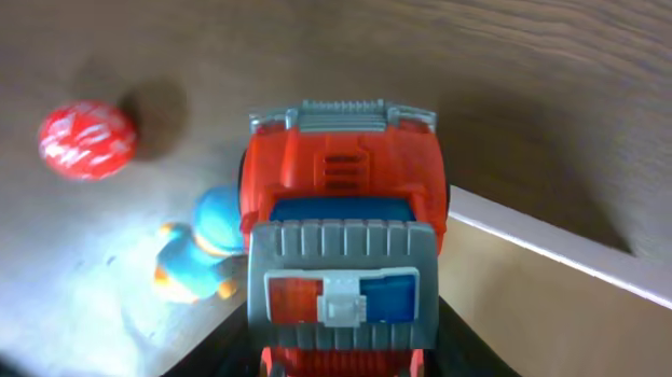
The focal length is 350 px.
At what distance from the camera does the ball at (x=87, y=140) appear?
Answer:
Roughly 260 millimetres
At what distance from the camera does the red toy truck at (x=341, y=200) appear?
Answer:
Roughly 86 millimetres
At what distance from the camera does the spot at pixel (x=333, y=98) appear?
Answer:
Roughly 254 millimetres
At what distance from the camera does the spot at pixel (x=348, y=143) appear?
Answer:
Roughly 89 millimetres
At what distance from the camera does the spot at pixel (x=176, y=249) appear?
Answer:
Roughly 266 millimetres
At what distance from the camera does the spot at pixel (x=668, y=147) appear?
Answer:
Roughly 200 millimetres
